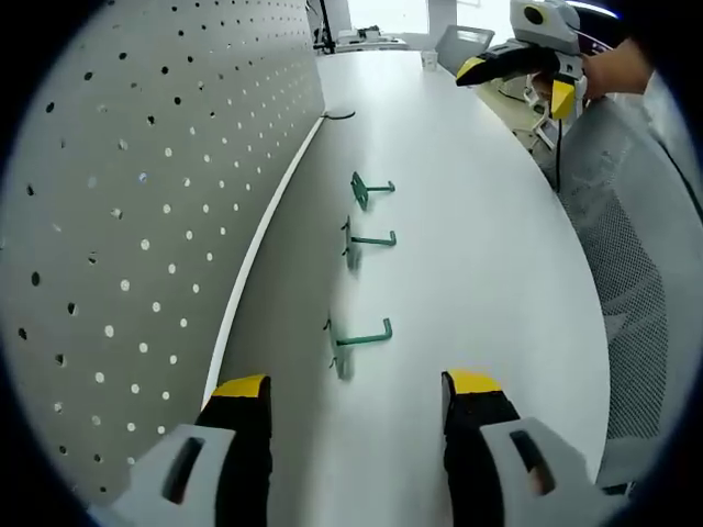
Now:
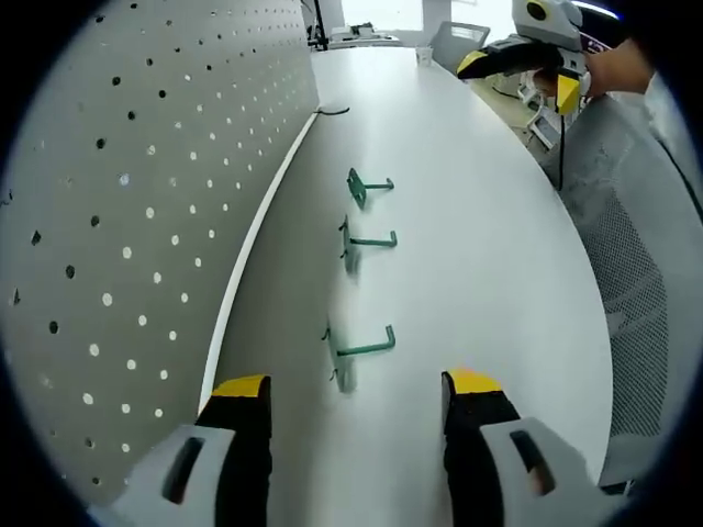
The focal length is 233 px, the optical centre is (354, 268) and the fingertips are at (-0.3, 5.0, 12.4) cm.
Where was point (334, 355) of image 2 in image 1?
[334, 345]
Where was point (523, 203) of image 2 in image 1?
[522, 205]
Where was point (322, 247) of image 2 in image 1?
[325, 246]
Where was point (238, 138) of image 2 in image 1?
[248, 142]
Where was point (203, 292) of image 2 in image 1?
[213, 285]
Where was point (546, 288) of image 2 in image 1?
[543, 287]
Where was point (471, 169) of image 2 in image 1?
[472, 172]
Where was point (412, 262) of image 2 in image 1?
[411, 261]
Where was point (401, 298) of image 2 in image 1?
[399, 294]
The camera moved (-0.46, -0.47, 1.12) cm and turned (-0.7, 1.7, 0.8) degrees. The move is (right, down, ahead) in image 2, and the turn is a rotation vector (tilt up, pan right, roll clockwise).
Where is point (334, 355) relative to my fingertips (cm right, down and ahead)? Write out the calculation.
Same point in image 1: (334, 345)
Lens distortion: small
Without the rotation = (334, 345) rotated by (0.7, -1.7, -0.8) degrees = (328, 342)
Disparity in y = 342 - 355 = -13 px
Pixels from centre = 342 - 268 = 74 px
Depth = (focal length * move down - pixels from centre * move ahead) / disparity = (233 * (-0.47) - 74 * 1.12) / (-13) = (-109.51 - 82.88) / (-13) = -192.39 / (-13) = 14.8 cm
Right of the camera ~ -1.4 cm
Down from the camera ~ 5.9 cm
From the fingertips = (right, down, depth) - fingertips = (-1.4, 5.9, 14.8) - (-0.3, 5.0, 12.4) = (-1.1, 0.9, 2.4) cm
Between the fingers? no
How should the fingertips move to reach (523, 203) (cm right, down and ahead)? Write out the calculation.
Same point in image 1: (522, 205)
Lens distortion: too large to triangulate
Depth by eye ~ 19.9 cm
Right of the camera ~ 18.5 cm
Down from the camera ~ -7.1 cm
From the fingertips = (right, down, depth) - fingertips = (18.5, -7.1, 19.9) - (-0.3, 5.0, 12.4) = (18.8, -12.1, 7.5) cm
Between the fingers? no
